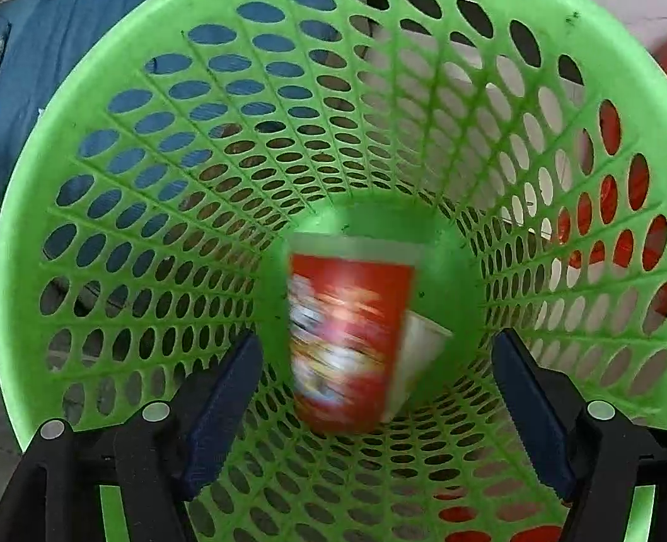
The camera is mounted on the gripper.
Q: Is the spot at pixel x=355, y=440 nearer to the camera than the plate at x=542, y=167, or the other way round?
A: no plate visible
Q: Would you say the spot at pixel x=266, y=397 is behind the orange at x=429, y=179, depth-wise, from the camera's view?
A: no orange in view
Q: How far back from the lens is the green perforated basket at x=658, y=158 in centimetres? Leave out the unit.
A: 9.2
